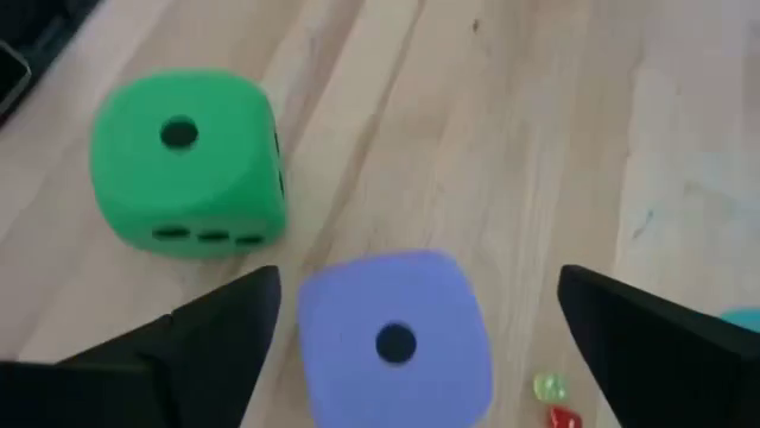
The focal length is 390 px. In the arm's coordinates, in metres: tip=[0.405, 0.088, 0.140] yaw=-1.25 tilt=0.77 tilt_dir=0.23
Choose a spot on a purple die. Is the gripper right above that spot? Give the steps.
Purple die: pixel (398, 339)
Where the gripper would land: (396, 314)
Gap right in the picture ≈ 0.001 m
Gap up in the picture ≈ -0.010 m
Picture right, in the arm's axes = (cos(yaw), sin(yaw)) = (cos(-1.25), sin(-1.25)) = (0.315, -0.949)
Picture up, in the arm's axes = (-sin(yaw), cos(yaw)) = (0.949, 0.315)
Move = gap right * picture right + gap up * picture up = 0.001 * (0.315, -0.949) + (-0.010) * (0.949, 0.315) = (-0.009, -0.004) m
Goal = tip + move = (0.405, 0.088) + (-0.009, -0.004) = (0.396, 0.084) m
Distance to move = sqrt((-0.009)^2 + (-0.004)^2) = 0.010 m
Lined up (within 0.02 m)? 0.010 < 0.02, so yes
